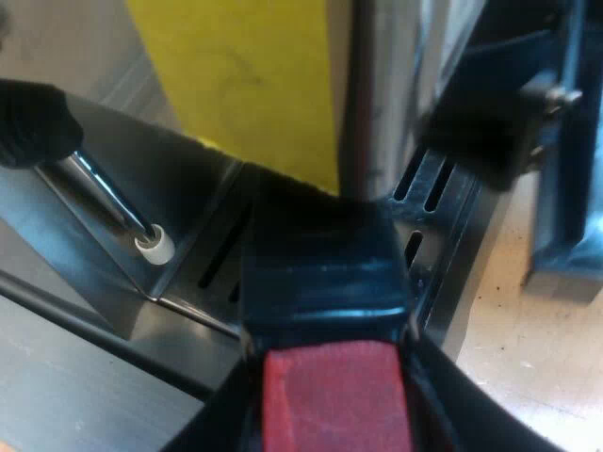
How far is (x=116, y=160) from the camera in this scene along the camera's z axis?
0.656 ft

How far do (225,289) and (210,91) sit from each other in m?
0.187

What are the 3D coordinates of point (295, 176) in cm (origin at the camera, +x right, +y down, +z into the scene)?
(-0.2, -0.9, 8.1)

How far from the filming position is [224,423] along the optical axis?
3.24 inches

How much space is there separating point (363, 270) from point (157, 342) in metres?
0.185

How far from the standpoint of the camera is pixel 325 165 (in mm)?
75

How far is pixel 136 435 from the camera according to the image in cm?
23.4

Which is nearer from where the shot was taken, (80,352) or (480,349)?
(80,352)

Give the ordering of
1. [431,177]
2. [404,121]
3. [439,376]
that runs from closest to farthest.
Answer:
1. [404,121]
2. [439,376]
3. [431,177]

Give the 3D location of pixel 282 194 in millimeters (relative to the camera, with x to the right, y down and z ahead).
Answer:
(-4, -8, 94)

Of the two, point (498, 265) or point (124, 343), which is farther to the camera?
point (498, 265)

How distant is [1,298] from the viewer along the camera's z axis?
0.875ft

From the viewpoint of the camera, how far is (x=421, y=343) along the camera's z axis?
0.105m

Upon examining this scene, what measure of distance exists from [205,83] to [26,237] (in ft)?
0.449

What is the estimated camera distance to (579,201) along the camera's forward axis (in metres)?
0.168

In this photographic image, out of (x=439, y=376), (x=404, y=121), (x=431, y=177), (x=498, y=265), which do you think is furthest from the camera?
(x=498, y=265)

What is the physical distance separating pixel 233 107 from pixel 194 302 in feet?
0.617

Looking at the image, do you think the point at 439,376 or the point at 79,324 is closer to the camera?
the point at 439,376

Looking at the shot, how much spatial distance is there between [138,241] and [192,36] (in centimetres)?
17.0

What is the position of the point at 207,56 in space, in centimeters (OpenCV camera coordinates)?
(-1.2, -2.2, 6.9)

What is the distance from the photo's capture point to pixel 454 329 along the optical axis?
0.261 m

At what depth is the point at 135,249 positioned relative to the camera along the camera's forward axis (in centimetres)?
23.1

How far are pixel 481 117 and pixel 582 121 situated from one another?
1.20 inches
